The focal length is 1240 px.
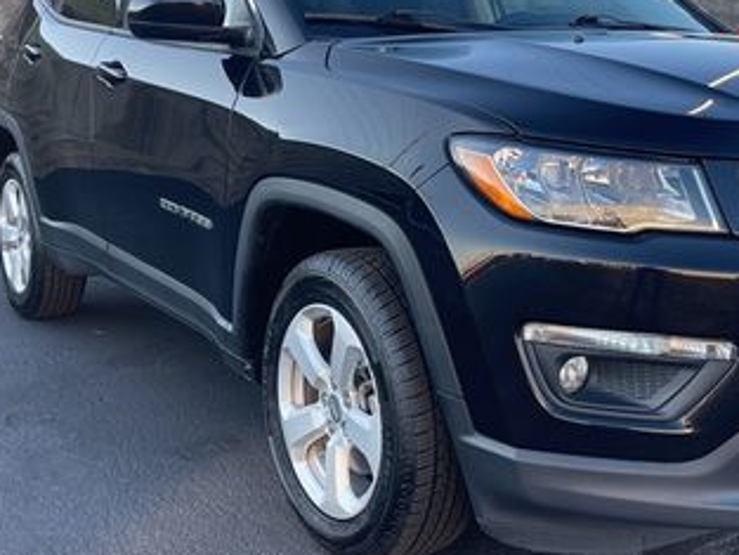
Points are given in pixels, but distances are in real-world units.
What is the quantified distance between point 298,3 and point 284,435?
1.19 m

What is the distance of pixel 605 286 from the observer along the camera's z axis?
242cm

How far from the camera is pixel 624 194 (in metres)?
2.46

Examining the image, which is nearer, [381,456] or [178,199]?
[381,456]

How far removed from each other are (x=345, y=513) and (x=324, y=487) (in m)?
0.13

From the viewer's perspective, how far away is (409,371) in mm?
2757

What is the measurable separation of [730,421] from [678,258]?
34 centimetres

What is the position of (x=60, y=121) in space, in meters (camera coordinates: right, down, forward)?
(-1.19, -0.60, 4.75)

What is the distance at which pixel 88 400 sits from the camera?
450 centimetres

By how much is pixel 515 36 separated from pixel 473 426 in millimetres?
1193

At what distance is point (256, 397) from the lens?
4.52 meters

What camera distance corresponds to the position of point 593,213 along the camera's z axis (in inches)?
97.0

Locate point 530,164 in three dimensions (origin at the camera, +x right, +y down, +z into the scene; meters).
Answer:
(0.33, -0.23, 2.53)

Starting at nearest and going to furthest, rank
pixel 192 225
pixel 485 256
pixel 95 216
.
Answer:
pixel 485 256 < pixel 192 225 < pixel 95 216

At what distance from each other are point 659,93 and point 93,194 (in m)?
2.43

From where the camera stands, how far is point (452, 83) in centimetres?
277

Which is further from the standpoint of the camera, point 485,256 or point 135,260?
point 135,260

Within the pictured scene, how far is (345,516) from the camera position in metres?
3.06

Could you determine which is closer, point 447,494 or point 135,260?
point 447,494

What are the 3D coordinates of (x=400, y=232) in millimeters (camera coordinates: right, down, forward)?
(68, -99, 2728)

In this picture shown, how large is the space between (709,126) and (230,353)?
5.34 ft

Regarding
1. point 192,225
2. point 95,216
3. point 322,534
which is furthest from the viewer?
point 95,216

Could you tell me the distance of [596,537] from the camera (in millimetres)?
2620
